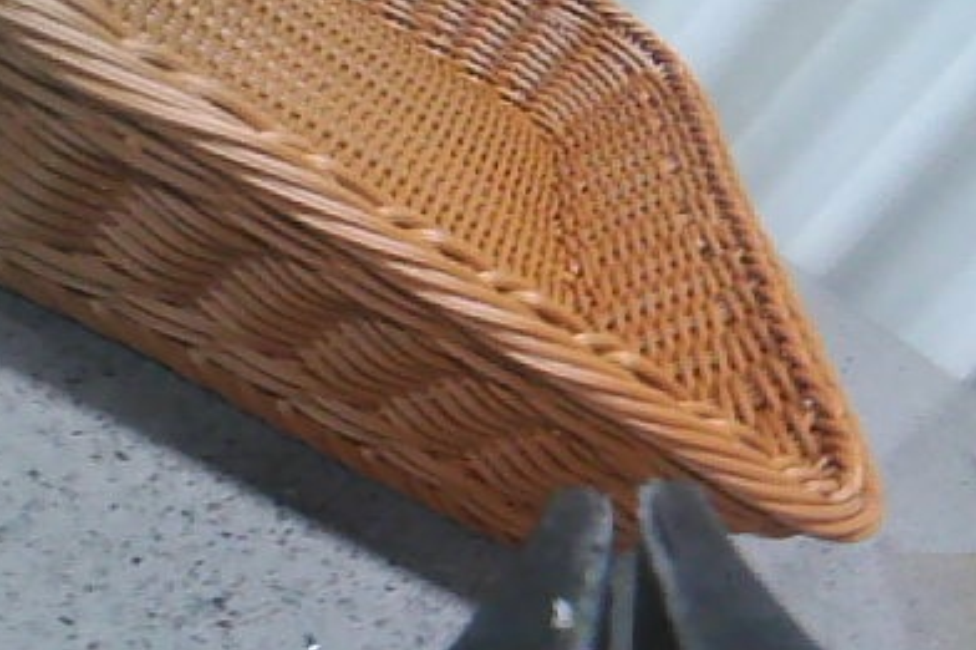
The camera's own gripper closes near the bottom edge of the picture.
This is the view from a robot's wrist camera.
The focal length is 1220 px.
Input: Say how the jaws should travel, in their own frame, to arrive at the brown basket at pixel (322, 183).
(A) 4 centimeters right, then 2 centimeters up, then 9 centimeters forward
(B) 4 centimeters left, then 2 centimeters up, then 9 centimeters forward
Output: (B)
